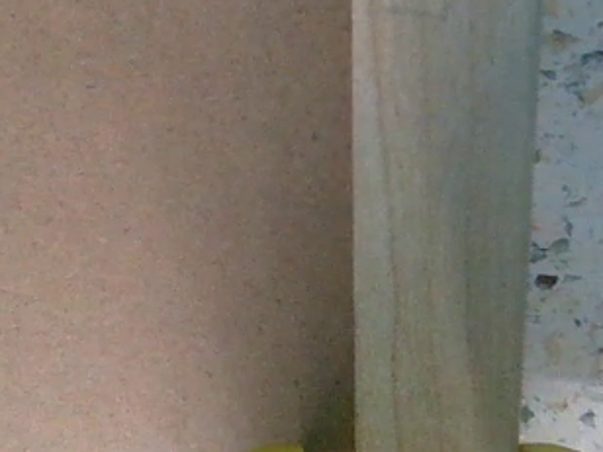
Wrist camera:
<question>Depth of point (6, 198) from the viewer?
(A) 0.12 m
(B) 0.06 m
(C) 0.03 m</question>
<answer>(A) 0.12 m</answer>
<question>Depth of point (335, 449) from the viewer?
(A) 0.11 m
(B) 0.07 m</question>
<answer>(A) 0.11 m</answer>
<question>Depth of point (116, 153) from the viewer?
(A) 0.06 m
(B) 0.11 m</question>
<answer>(B) 0.11 m</answer>
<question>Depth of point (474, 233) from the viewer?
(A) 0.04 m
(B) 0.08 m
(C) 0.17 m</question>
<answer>(B) 0.08 m</answer>
